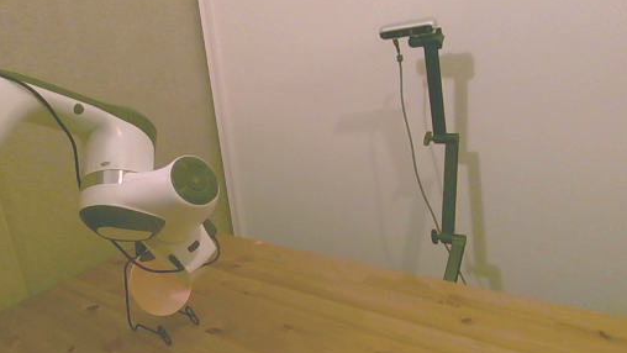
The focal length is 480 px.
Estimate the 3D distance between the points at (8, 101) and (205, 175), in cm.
24.3
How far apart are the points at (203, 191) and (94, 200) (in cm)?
13.4
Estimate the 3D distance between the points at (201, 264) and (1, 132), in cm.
35.4
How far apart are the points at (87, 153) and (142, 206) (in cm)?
11.4
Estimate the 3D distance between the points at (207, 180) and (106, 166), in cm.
13.0
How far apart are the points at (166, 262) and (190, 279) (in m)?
0.062
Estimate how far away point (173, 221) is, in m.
0.635
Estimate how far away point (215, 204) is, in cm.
63.2
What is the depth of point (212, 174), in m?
0.637
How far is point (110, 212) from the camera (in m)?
0.594
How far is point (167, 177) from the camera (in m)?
0.605
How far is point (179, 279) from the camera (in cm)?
78.8
